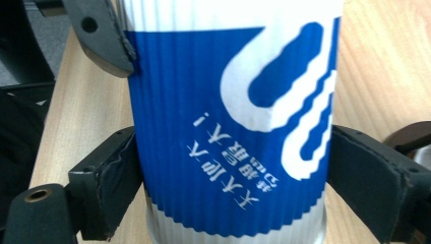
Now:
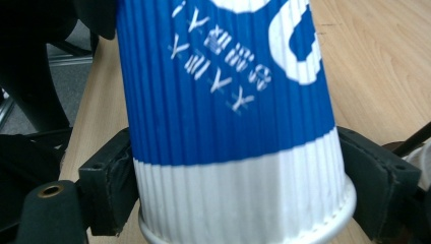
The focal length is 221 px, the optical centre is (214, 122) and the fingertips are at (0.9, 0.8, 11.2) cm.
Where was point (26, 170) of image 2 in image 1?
[5, 127]
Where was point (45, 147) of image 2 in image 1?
[26, 103]
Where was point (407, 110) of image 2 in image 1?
out of view
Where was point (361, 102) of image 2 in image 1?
[388, 73]
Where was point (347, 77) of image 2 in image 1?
[373, 44]
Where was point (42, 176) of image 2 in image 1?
[23, 133]
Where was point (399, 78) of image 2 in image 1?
out of view
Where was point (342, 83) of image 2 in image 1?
[367, 50]
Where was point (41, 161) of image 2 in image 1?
[21, 118]
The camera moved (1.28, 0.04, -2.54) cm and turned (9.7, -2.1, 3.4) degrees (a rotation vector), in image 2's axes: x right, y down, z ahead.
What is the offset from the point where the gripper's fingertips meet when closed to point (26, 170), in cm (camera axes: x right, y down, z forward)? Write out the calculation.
Match in image 1: (5, 127)
Lens distortion: small
Corrected for the turn = (5, 127) rotated by (-9.7, 2.1, -3.4) degrees = (17, 176)
Parallax in x = 17 − 26 = -9 px, too small to triangulate
Estimated depth ≈ 22.9 cm
Right of the camera = (x − centre x) × depth / focal length = (26 − 214) × 22.9 / 221 = -19.5 cm
Down from the camera = (y − centre y) × depth / focal length = (170 − 122) × 22.9 / 221 = 5.0 cm
Offset = (right, down, depth) − fingertips = (-19.5, 5.0, 22.9) − (0.9, 0.8, 11.2) = (-20.4, 4.2, 11.7) cm
If I closed now, would that point be between the fingertips? no
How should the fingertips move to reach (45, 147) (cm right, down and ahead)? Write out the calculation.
Match in image 1: (26, 103)
Lens distortion: small
Corrected for the turn = (26, 103) rotated by (-9.7, 2.1, -3.4) degrees = (39, 151)
Parallax in x = 39 − 45 = -6 px, too small to triangulate
Estimated depth ≈ 26.0 cm
Right of the camera ≈ -20.1 cm
Down from the camera ≈ 3.0 cm
Offset = (right, down, depth) − fingertips = (-20.1, 3.0, 26.0) − (0.9, 0.8, 11.2) = (-21.0, 2.2, 14.8) cm
If I closed now, would that point be between the fingertips? no
